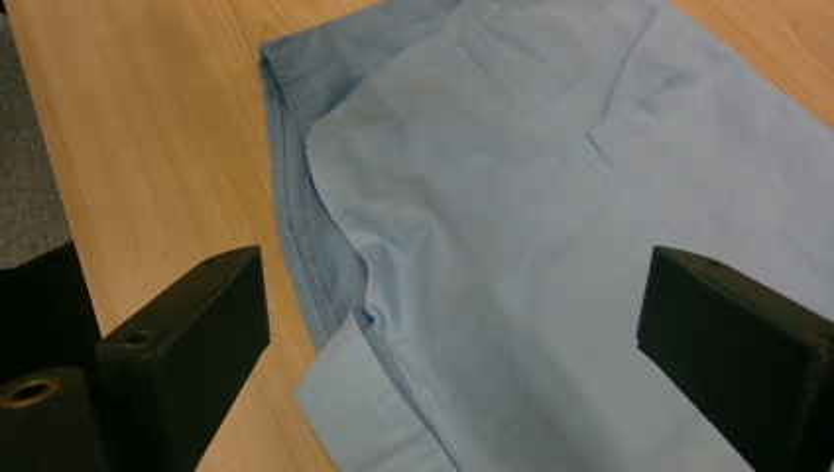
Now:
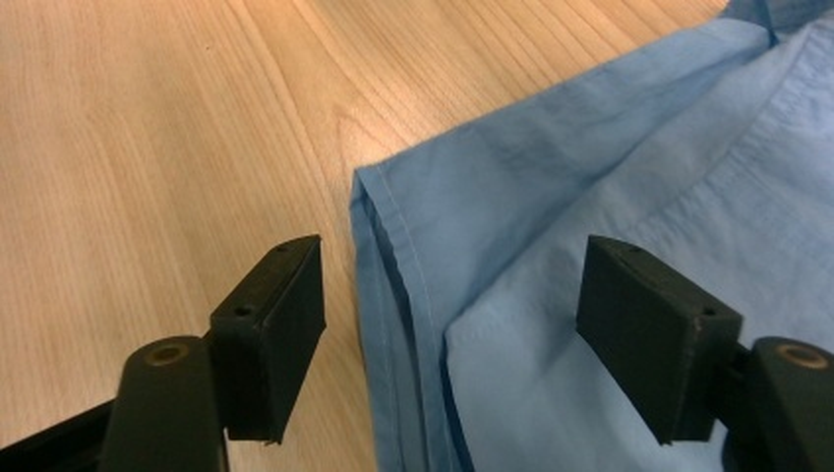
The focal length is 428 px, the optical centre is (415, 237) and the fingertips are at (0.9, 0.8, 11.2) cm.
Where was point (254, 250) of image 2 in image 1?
[213, 101]
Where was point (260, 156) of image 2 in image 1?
[216, 51]
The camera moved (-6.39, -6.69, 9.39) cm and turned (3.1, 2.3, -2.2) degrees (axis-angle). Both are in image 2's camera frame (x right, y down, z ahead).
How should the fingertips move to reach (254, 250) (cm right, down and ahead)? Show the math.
In image 1: (213, 101)
Lens distortion: small
With the camera's turn undone = (213, 101) rotated by (-3.1, -2.3, 2.2) degrees = (200, 116)
Disparity in y = 116 - 250 = -134 px
Pixels from centre = 116 - 237 = -121 px
Depth = (focal length × move down - pixels from centre × move ahead) / disparity = (428 × (-6.69) - (-121) × 9.39) / (-134) = (-2863.32 - (-1136.19)) / (-134) = -1727.13 / (-134) = 12.9 cm
Right of the camera = (x - centre x) × depth / focal length = (254 - 415) × 12.9 / 428 = -4.9 cm
Down from the camera = (y - centre y) × depth / focal length = (250 - 237) × 12.9 / 428 = 0.4 cm
From the fingertips = (right, down, depth) - fingertips = (-4.9, 0.4, 12.9) - (0.9, 0.8, 11.2) = (-5.8, -0.4, 1.7) cm
Between the fingers? no
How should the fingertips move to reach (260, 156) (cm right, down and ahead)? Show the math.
In image 1: (216, 51)
Lens distortion: small
With the camera's turn undone = (216, 51) rotated by (-3.1, -2.3, 2.2) degrees = (206, 67)
Disparity in y = 67 - 156 = -89 px
Pixels from centre = 67 - 237 = -170 px
Depth = (focal length × move down - pixels from centre × move ahead) / disparity = (428 × (-6.69) - (-170) × 9.39) / (-89) = (-2863.32 - (-1596.3)) / (-89) = -1267.02 / (-89) = 14.2 cm
Right of the camera = (x - centre x) × depth / focal length = (260 - 415) × 14.2 / 428 = -5.1 cm
Down from the camera = (y - centre y) × depth / focal length = (156 - 237) × 14.2 / 428 = -2.7 cm
From the fingertips = (right, down, depth) - fingertips = (-5.1, -2.7, 14.2) - (0.9, 0.8, 11.2) = (-6.0, -3.5, 3.0) cm
Between the fingers? no
